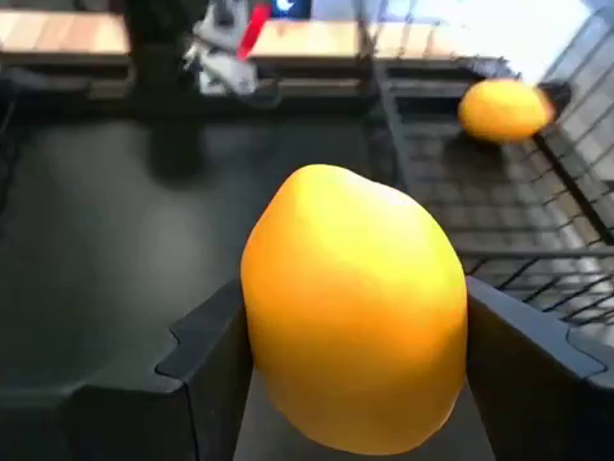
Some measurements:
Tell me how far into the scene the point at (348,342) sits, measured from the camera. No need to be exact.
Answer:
3 inches
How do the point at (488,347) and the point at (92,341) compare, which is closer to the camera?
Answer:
The point at (488,347)
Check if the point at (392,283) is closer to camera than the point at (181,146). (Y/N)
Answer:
Y
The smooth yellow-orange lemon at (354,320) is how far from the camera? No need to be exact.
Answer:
3 inches
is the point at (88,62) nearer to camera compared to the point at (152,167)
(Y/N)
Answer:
N
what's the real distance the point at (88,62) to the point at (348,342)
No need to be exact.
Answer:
20 inches
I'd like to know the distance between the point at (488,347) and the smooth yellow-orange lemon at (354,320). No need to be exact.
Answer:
1 inch
